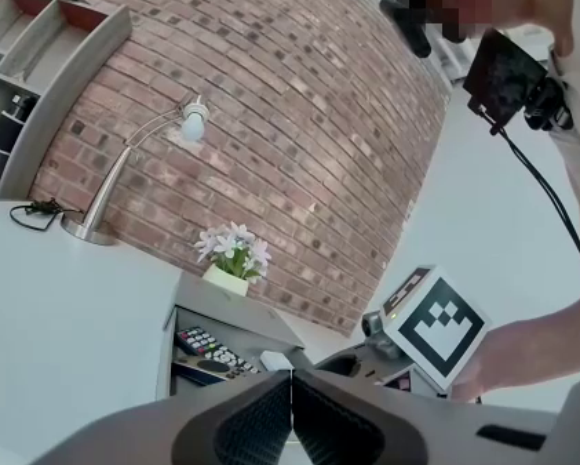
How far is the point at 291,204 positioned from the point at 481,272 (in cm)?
80.6

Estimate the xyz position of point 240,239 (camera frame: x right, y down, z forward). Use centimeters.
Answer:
(-12.0, 1.5, 49.9)

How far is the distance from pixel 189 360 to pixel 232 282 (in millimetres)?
320

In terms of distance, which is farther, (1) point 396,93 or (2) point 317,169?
(1) point 396,93

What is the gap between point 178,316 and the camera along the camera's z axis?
254 mm

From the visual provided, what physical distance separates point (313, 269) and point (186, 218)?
0.49 m

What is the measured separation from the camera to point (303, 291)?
798 millimetres

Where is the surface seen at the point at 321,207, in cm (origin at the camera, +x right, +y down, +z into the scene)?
(12.1, -9.7, 80.2)

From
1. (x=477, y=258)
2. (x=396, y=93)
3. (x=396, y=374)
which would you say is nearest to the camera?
(x=396, y=374)

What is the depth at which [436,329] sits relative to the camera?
0.11 m

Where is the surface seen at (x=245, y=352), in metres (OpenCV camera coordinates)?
(-0.072, 0.189, 0.291)

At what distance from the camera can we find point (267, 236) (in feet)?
2.36

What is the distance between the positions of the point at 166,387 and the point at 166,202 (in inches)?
22.26

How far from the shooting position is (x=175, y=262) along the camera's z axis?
0.59 m

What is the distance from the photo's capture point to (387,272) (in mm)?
980

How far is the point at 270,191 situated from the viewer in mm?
710

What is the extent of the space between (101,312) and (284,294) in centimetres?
62.5

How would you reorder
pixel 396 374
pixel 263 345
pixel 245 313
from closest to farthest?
pixel 396 374 < pixel 263 345 < pixel 245 313

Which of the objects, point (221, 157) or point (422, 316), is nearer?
point (422, 316)

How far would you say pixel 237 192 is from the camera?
66.3 cm

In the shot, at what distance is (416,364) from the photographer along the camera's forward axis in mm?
108

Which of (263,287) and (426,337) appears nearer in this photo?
(426,337)

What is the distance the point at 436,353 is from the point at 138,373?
258 mm
